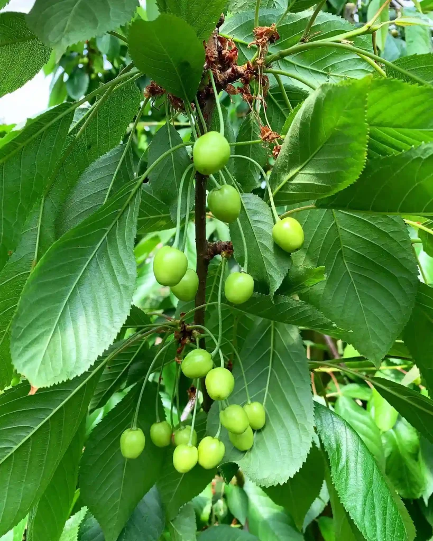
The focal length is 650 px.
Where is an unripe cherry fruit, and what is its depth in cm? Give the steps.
Position in the image: (210, 152)
Edge pixels: (202, 174), (219, 132)
Size in the image = sqrt((219 - 202)**2 + (174 - 132)**2) = 45 px
True size ~ 1.6 cm
Distance = focal length * true size / size in the image = 650 * 1.6 / 45 = 23.1 cm
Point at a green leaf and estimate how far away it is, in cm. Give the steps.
Position in the image: (77, 295)
Edge pixels: (31, 382), (136, 181)
Size in the image = sqrt((136 - 31)**2 + (382 - 181)**2) = 227 px
True size ~ 8.7 cm
Distance = focal length * true size / size in the image = 650 * 8.7 / 227 = 24.9 cm
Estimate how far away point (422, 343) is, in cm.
31.7
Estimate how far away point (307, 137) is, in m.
0.24
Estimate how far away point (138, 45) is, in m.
0.23
